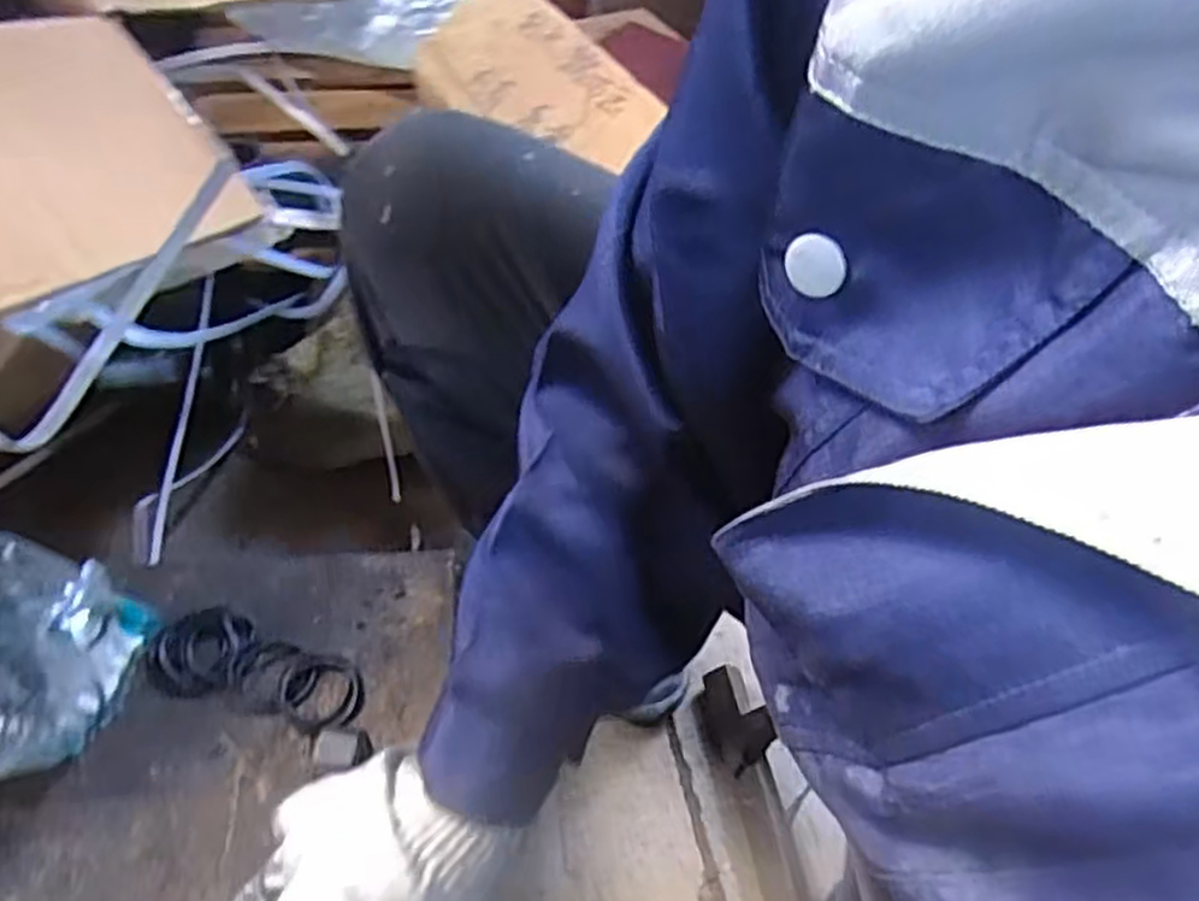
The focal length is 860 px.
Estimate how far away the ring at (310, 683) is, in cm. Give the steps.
Endpoints: (280, 694), (365, 694)
Real size ≈ 6.0 cm
Size in the image = 365 − 280 = 85 px
Depth = focal length × real size / size in the image = 860 × 6.0 / 85 = 60.7 cm
